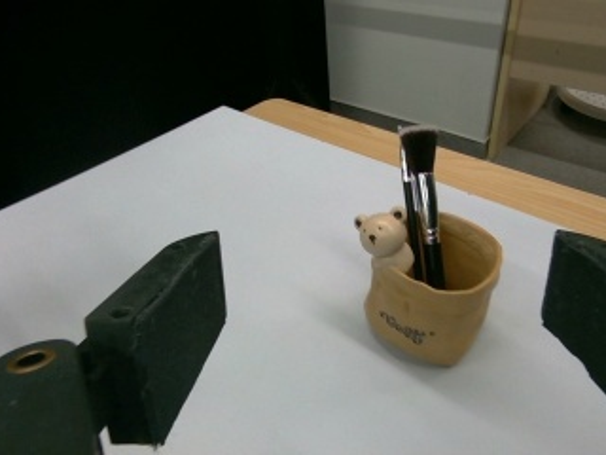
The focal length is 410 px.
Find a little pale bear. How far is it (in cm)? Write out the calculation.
Position in the image: (379, 226)
Edge pixels: (379, 214), (388, 266)
Size in pixels = √((388 − 379)² + (266 − 214)²) = 53 px
Real size ≈ 3.1 cm
Depth = focal length × real size / size in pixels = 410 × 3.1 / 53 = 24.0 cm
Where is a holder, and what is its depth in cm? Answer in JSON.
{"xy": [427, 319], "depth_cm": 24.2}
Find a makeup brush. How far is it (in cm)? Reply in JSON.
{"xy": [419, 135], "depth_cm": 26.2}
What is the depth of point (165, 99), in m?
1.364
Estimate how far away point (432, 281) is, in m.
0.265
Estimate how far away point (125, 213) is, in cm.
42.9
